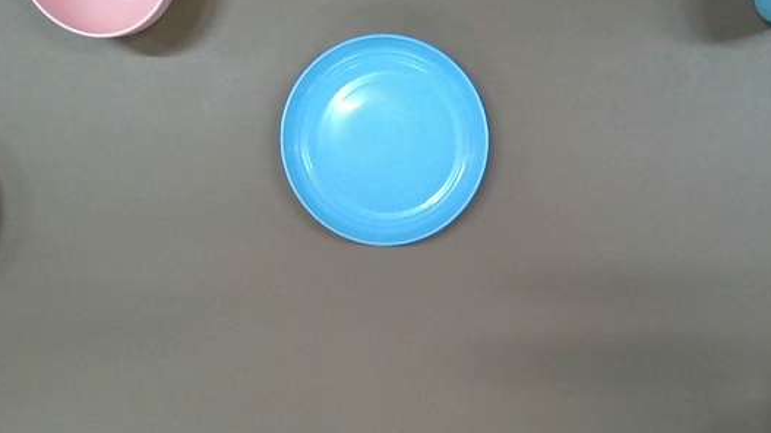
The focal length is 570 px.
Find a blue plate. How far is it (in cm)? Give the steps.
Position in the image: (384, 122)
Edges: (384, 35), (384, 245)
Size in the image = 245 - 35 = 210 px
True size ≈ 20.1 cm
Distance from the camera = focal length · true size / size in the image = 570 · 20.1 / 210 = 54.6 cm
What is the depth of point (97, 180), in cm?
57.3
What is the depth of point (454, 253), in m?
0.59
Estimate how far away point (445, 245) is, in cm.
58.9
